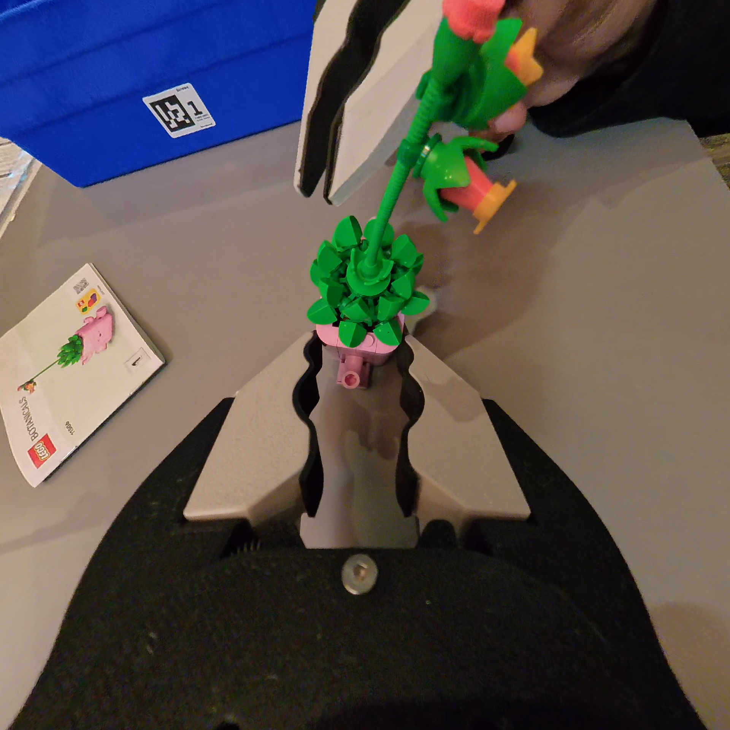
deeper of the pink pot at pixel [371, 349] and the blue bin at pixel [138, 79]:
the blue bin
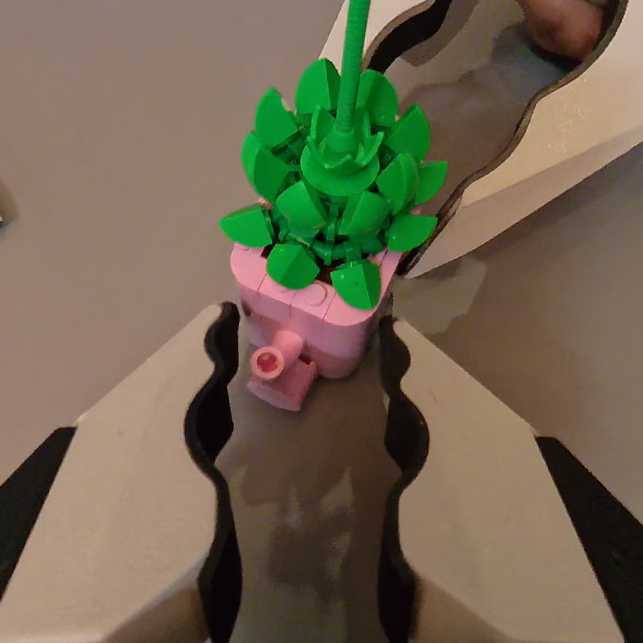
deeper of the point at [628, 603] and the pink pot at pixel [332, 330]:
the pink pot at pixel [332, 330]
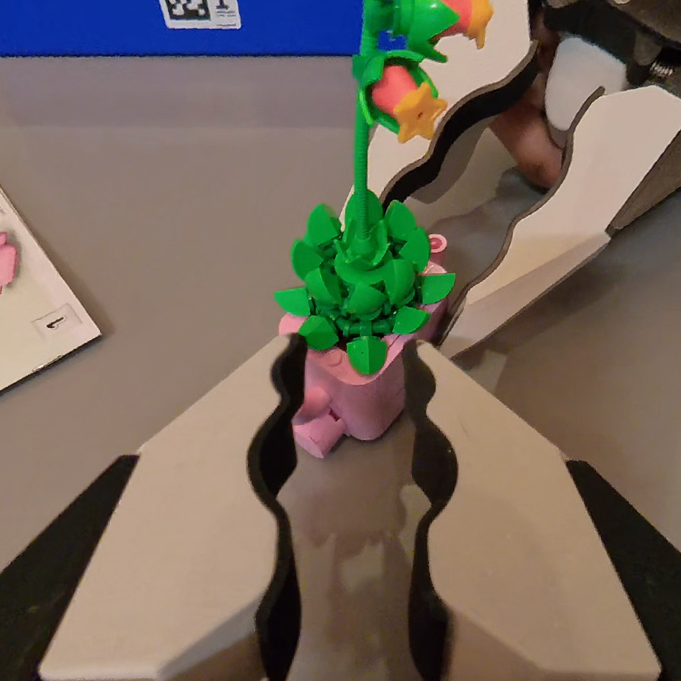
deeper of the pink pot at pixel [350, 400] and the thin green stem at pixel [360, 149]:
the pink pot
